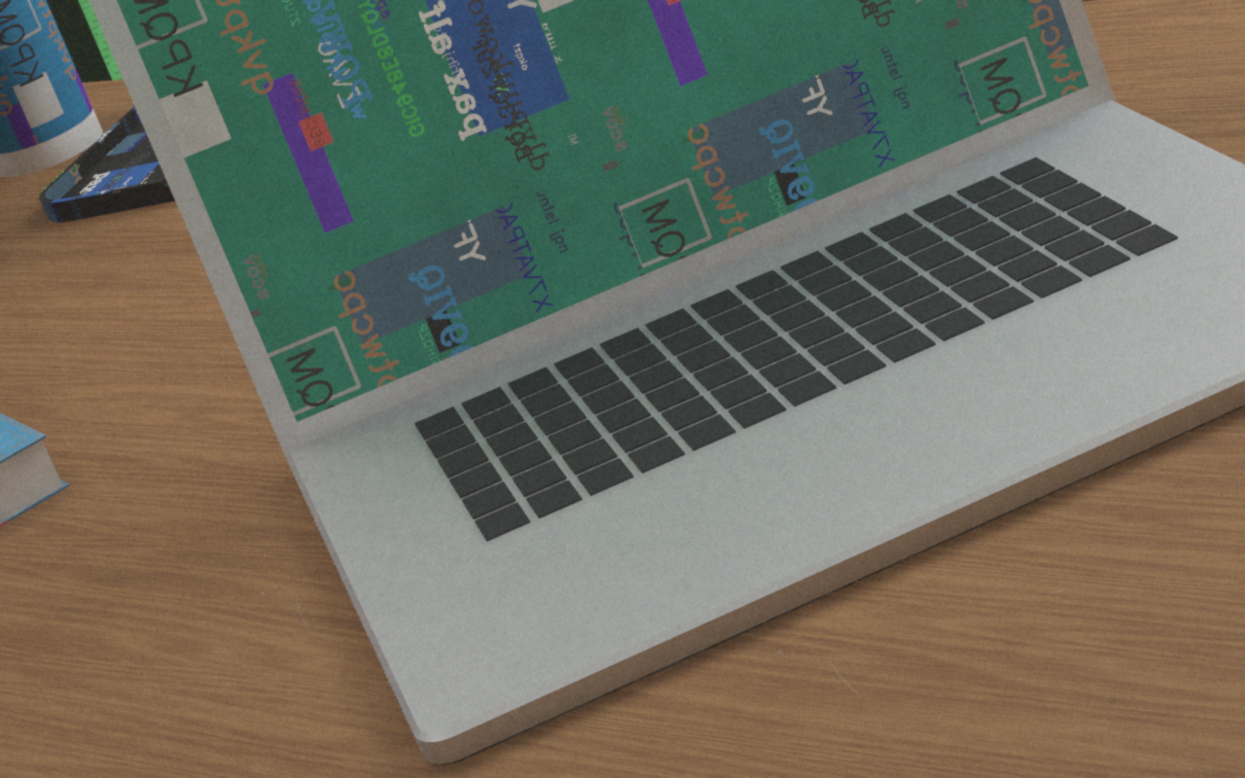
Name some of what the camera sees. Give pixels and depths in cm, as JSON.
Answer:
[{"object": "laptop", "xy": [675, 301], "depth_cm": 92.8}]

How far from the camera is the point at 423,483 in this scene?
856mm

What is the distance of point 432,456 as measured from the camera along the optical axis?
874mm

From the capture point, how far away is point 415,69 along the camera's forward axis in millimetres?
909

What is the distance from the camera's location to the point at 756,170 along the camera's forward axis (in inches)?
37.10

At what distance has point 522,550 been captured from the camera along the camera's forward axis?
31.08 inches

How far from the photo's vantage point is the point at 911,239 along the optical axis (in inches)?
35.76

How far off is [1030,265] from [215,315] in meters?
0.41

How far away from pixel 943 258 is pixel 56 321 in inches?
18.95

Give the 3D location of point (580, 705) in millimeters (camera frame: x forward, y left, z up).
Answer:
(716, 13, -94)

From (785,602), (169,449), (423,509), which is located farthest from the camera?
(169,449)

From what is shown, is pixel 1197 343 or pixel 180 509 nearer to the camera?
pixel 1197 343

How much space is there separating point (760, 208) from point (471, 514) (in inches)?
7.79

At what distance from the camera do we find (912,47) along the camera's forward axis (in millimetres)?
949

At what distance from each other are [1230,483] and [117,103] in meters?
0.94

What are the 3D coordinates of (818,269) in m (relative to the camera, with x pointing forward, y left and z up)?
(0.912, -0.074, 0.045)

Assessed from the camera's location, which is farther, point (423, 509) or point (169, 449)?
point (169, 449)

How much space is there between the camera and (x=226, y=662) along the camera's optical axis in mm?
811
